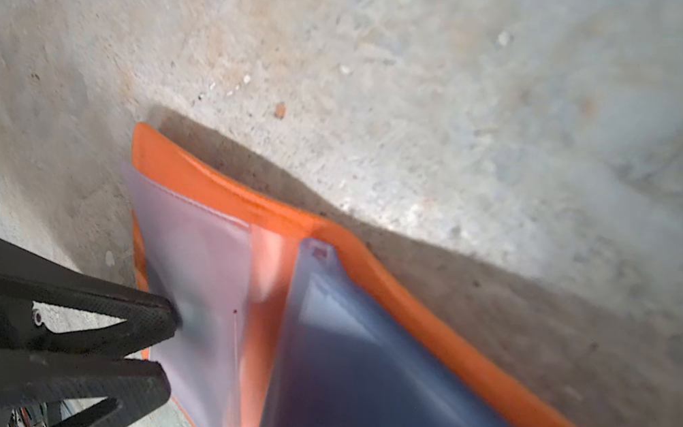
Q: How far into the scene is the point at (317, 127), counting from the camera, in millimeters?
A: It's 102 mm away.
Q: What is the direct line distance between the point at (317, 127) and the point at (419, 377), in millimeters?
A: Close to 51 mm.
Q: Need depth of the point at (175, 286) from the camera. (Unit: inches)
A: Around 5.5 in.
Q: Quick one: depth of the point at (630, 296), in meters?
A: Roughly 0.078 m.
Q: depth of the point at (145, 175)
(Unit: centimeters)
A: It's about 13.8 cm away.
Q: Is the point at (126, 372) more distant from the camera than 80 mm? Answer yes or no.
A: Yes.
